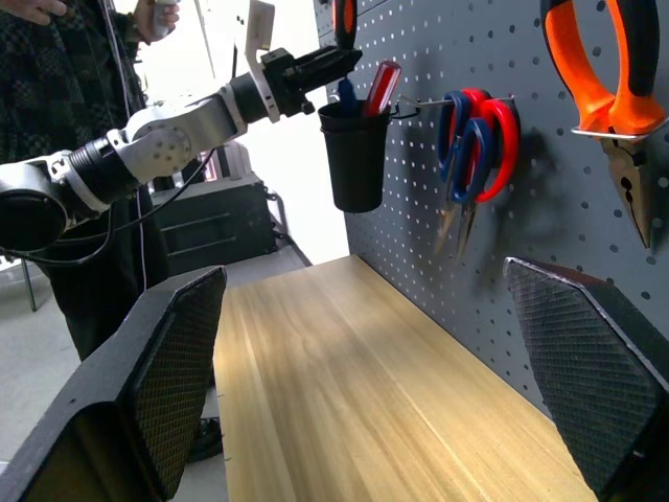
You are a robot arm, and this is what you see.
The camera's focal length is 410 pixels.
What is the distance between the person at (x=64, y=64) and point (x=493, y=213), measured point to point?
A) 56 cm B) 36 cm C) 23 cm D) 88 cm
D
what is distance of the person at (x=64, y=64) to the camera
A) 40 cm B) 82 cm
B
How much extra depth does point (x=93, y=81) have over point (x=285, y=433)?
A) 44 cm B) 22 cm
A
